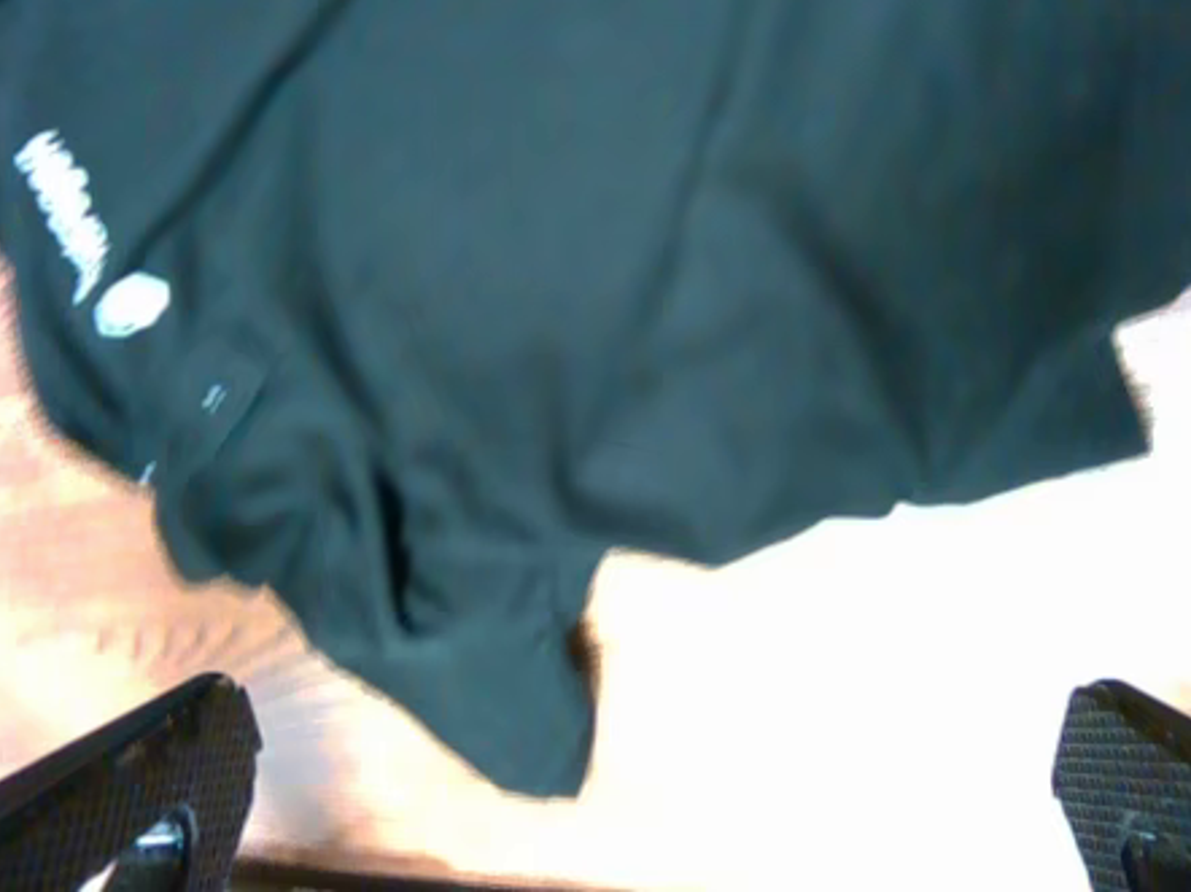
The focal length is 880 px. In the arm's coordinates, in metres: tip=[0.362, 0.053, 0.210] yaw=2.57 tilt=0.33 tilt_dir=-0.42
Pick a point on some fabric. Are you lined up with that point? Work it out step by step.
Fabric: at (642, 230)
Going straight down, the gripper lands at: (874, 220)
Error right in the image ~ -0.080 m
Error up in the image ~ -0.013 m
Image right, in the arm's axes = (cos(yaw), sin(yaw)) = (cos(2.57), sin(2.57)) = (-0.841, 0.541)
Image up, in the arm's axes = (-sin(yaw), cos(yaw)) = (-0.541, -0.841)
Move = error right * image right + error up * image up = -0.080 * (-0.841, 0.541) + (-0.013) * (-0.541, -0.841) = (0.074, -0.032) m
New position = tip + move = (0.362, 0.053) + (0.074, -0.032) = (0.436, 0.021) m
Distance to move = sqrt(0.074**2 + (-0.032)**2) = 0.081 m
Lined up (within 0.02 m)? 0.081 >= 0.02, so no
